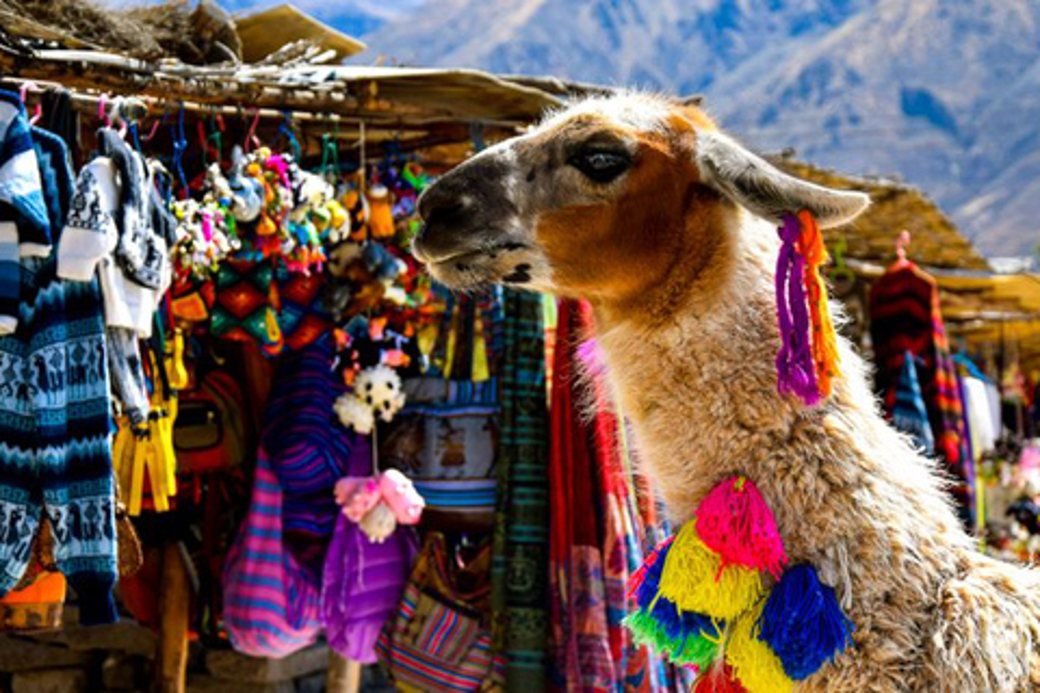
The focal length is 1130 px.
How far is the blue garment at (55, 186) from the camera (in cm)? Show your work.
Endpoints: (34, 125), (56, 244)
Real size ≈ 29.6 cm
Apparent size = √((56 - 34)² + (244 - 125)²) = 121 px
Distance from the camera = focal length · real size / apparent size = 1130 · 29.6 / 121 = 276.4 cm
